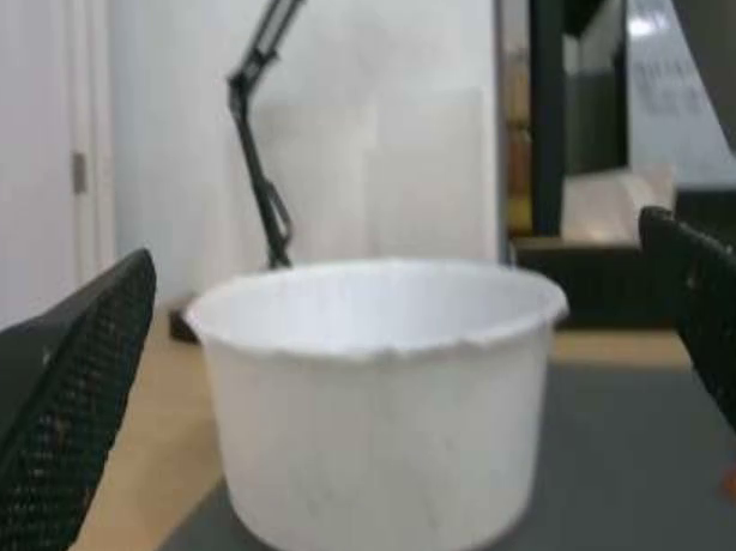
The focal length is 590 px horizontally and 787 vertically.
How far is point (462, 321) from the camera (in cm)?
46.4
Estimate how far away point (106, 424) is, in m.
0.089
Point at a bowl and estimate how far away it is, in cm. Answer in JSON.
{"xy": [375, 406], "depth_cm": 30.2}
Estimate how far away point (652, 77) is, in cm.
229.0
